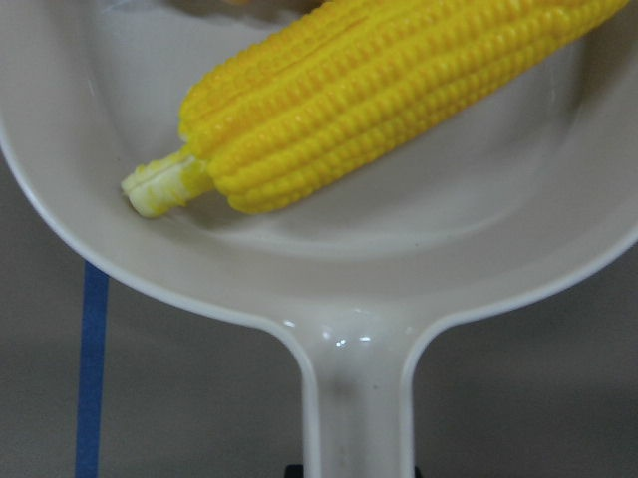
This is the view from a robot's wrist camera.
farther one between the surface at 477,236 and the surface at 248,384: the surface at 248,384
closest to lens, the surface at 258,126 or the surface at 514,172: the surface at 258,126
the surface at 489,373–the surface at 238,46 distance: 17 centimetres
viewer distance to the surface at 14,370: 20 centimetres
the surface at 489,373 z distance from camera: 20 centimetres
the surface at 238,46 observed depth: 18 centimetres
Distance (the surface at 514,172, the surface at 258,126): 11 centimetres
